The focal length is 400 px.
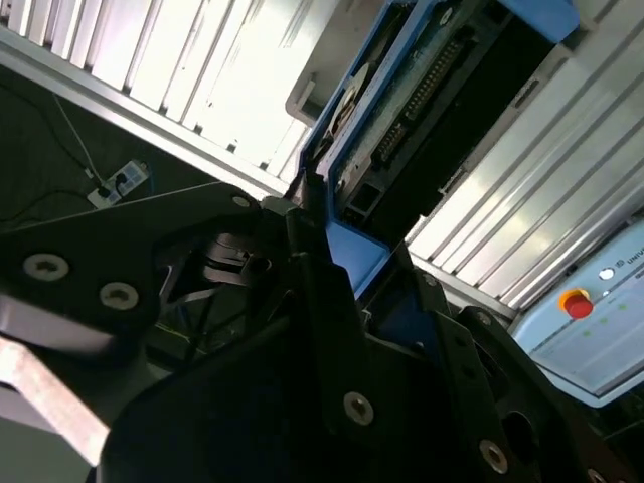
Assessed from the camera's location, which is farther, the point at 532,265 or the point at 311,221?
the point at 532,265

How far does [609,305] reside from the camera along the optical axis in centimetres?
50.5

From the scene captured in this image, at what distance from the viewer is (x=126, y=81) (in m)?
0.404

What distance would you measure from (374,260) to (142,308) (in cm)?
7.1

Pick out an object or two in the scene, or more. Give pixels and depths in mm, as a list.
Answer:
- disk (433, 91): 103 mm
- red button (577, 303): 479 mm

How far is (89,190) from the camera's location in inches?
52.97

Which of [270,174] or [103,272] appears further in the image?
[270,174]

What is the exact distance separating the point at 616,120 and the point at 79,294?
0.516 m

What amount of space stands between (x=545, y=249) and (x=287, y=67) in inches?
14.95

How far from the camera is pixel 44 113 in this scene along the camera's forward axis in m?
1.214

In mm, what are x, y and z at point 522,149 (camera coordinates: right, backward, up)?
(222, -434, 99)

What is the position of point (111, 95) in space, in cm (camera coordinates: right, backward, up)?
(-21.5, -40.7, 14.9)

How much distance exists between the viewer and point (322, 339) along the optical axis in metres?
0.073

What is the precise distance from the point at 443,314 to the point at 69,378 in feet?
0.275

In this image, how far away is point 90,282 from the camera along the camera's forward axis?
0.215 ft

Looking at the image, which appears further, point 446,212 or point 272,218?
point 446,212

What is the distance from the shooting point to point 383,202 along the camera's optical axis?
115 millimetres

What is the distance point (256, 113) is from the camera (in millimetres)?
419
